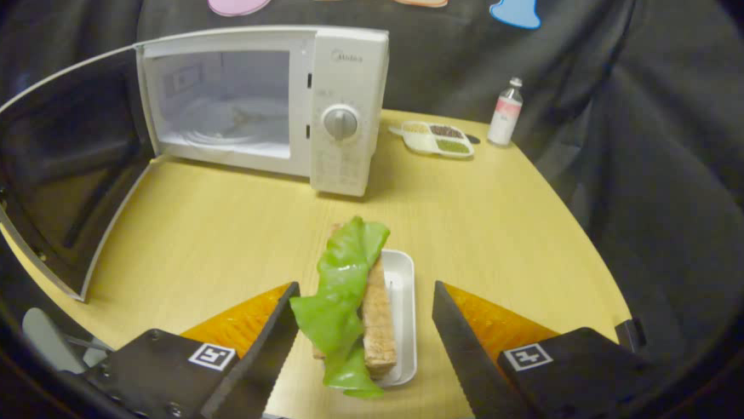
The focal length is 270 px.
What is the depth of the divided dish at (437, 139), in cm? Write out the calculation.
Real span ≈ 19.5 cm
Edge pixels: (393, 133), (473, 145)
Span in the image = sqrt((473 - 393)^2 + (145 - 133)^2) = 81 px
Depth = focal length * real span / span in the image = 270 * 19.5 / 81 = 65.0 cm
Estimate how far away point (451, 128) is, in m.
0.69
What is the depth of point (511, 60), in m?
0.66
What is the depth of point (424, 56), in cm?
67.7
